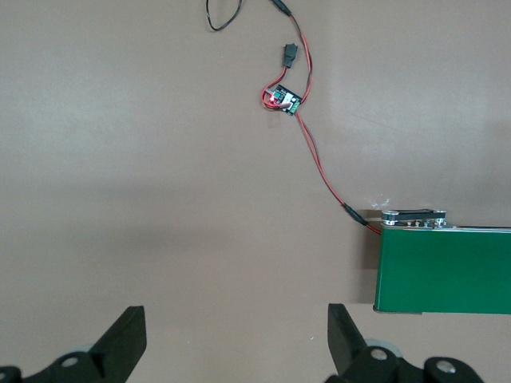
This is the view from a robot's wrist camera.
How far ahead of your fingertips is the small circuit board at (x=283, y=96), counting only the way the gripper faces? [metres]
around 0.395 metres

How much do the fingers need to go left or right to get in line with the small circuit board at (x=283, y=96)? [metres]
right 0.053 metres

